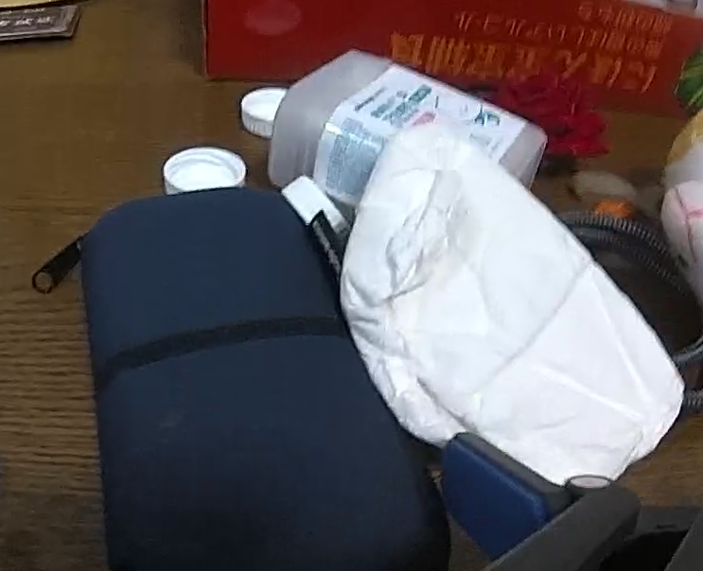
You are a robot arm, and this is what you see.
1. The spot at pixel <500, 98> closer than the spot at pixel <94, 557>? Write 1 for yes and 0 for no.
0
2. what's the real distance the spot at pixel <231, 418> to the spot at pixel <483, 385>
60 mm
3. Would you say the spot at pixel <391, 67> or the spot at pixel <231, 418> is farther from the camera?
the spot at pixel <391, 67>
